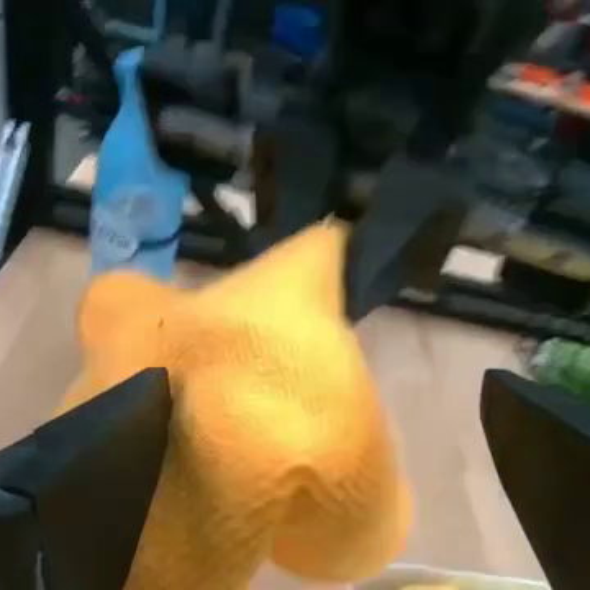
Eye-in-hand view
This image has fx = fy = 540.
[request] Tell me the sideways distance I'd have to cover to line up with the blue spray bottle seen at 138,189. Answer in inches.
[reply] About 3.7 in left.
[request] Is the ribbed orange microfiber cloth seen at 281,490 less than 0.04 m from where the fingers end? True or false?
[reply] true
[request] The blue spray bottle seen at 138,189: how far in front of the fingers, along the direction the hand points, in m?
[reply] Roughly 0.228 m.
